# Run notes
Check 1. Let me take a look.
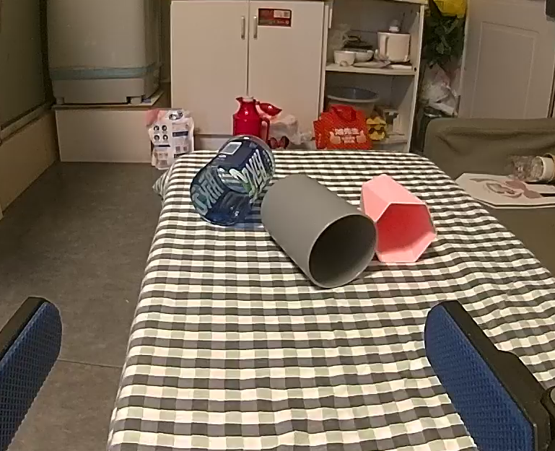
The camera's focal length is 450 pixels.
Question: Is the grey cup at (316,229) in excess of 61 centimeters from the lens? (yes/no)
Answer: No.

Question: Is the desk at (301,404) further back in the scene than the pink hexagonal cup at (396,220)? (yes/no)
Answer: No.

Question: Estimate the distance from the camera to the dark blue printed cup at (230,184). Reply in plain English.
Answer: Around 44.4 centimeters.

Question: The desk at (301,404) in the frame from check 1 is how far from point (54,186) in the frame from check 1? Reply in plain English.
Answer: Somewhere around 172.6 centimeters.

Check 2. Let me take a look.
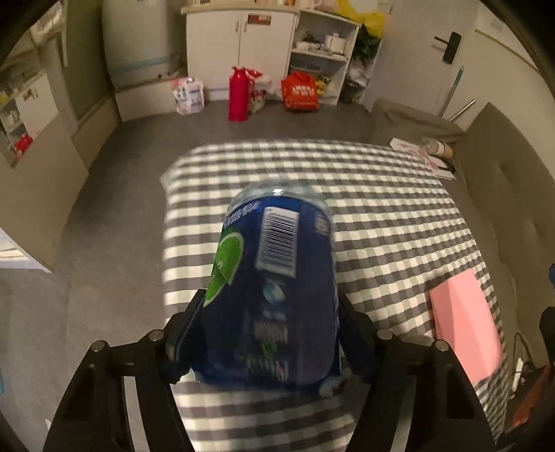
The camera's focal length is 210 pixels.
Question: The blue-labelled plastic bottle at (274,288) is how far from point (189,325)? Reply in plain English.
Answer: The distance is about 3.9 centimeters.

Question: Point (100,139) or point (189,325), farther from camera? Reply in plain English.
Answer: The more distant is point (100,139).

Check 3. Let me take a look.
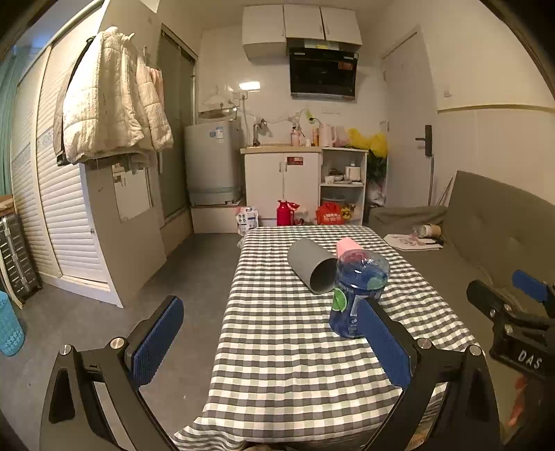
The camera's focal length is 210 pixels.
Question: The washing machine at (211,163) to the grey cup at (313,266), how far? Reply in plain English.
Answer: I'd say 174.4 centimeters.

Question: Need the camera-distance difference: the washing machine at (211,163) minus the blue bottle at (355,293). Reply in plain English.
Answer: By about 158.1 centimeters.

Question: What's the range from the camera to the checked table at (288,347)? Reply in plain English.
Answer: Maybe 25.2 centimeters.

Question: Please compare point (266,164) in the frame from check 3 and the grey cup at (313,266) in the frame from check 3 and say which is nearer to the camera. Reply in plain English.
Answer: The grey cup at (313,266) in the frame from check 3 is closer.

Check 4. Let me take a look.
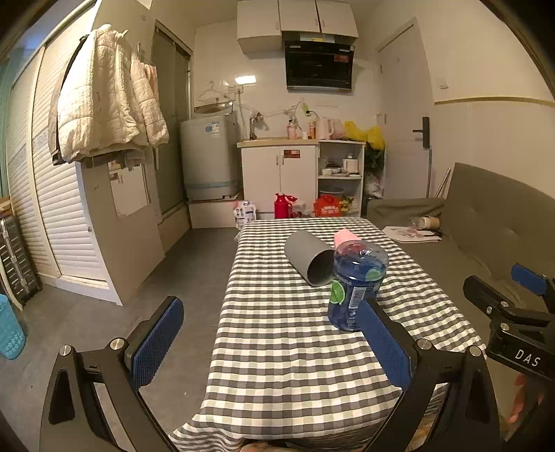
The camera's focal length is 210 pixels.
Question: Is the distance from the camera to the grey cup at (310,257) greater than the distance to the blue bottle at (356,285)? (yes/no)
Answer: Yes.

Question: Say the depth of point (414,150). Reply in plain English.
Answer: I'd estimate 139.4 centimeters.

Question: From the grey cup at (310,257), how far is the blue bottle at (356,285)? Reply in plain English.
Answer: That's roughly 11.4 centimeters.

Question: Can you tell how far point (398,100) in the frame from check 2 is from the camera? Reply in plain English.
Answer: About 112.8 centimeters.

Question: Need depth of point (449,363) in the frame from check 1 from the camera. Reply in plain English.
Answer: Estimated at 10.1 centimeters.

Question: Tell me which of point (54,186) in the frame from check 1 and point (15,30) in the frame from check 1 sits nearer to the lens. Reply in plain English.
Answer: It's point (15,30) in the frame from check 1.

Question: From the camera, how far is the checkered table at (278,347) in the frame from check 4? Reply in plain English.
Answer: Its depth is about 24.3 centimeters.

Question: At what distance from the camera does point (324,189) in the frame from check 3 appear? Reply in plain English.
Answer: Around 209.1 centimeters.

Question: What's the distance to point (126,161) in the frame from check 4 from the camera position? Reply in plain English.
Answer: It's about 98.2 centimeters away.

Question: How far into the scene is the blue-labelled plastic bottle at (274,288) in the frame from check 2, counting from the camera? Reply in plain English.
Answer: That's 8.5 centimeters.

